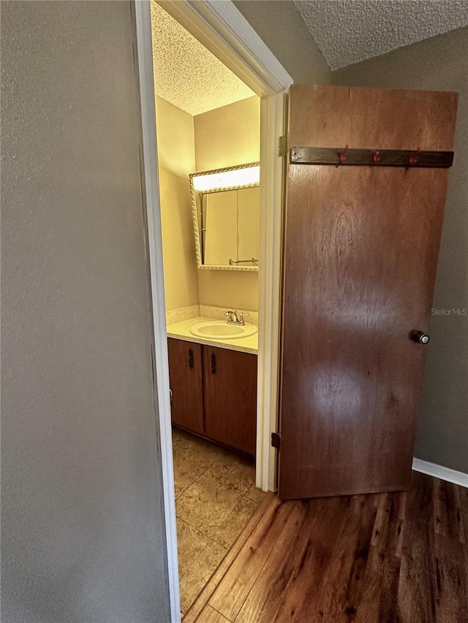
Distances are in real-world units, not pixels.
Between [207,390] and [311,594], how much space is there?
1082 millimetres

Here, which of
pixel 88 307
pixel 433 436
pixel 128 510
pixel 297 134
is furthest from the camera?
pixel 433 436

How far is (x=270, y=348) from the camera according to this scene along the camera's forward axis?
1505 mm

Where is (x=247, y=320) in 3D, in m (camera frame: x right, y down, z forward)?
(0.10, 0.07, 2.21)

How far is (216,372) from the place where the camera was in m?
1.82

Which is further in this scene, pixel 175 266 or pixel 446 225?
pixel 175 266

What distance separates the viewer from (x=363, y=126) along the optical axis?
125cm

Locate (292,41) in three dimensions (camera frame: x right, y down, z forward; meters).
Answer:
(0.26, -1.19, 1.27)

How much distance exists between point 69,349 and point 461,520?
2015 millimetres

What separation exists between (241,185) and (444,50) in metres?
1.26

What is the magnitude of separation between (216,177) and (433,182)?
4.64 ft

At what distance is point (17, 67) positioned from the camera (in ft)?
1.54

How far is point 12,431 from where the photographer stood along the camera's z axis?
19.9 inches

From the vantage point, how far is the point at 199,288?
2449 mm

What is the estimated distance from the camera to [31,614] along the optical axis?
22.1 inches

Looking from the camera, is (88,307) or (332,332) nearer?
(88,307)

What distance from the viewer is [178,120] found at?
2145 mm

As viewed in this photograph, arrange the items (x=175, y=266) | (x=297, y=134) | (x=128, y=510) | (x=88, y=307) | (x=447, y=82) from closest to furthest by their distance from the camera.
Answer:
1. (x=88, y=307)
2. (x=128, y=510)
3. (x=297, y=134)
4. (x=447, y=82)
5. (x=175, y=266)

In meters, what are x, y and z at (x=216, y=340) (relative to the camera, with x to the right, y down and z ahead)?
(-0.11, 0.18, 1.78)

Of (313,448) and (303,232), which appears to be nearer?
(303,232)

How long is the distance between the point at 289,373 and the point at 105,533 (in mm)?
980

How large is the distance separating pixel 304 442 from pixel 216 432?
634 millimetres

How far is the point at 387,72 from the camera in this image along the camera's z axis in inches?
62.9
